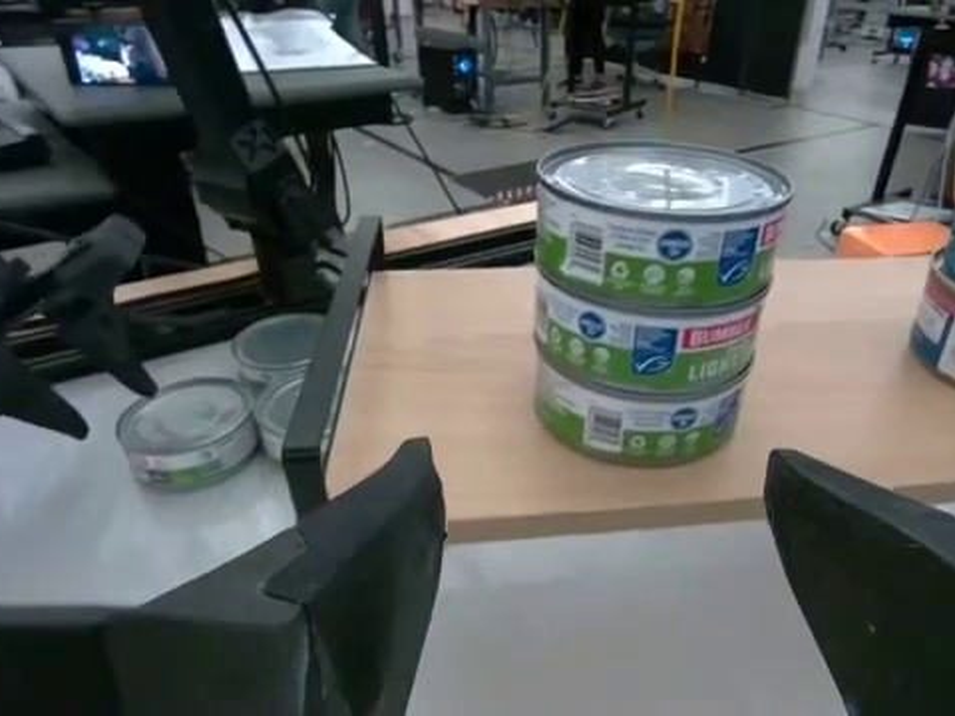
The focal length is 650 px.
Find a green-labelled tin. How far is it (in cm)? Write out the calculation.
Location: (651, 351)
Endpoints: (536, 330), (753, 345)
Size in pixels = sqrt((753 - 536)^2 + (345 - 330)^2) = 218 px
True size ≈ 7.6 cm
Distance from the camera = focal length * true size / size in pixels = 650 * 7.6 / 218 = 22.7 cm
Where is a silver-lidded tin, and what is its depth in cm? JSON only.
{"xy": [188, 428], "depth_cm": 43.2}
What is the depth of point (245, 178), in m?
0.514
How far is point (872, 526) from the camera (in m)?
0.076
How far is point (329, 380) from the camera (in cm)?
22.0
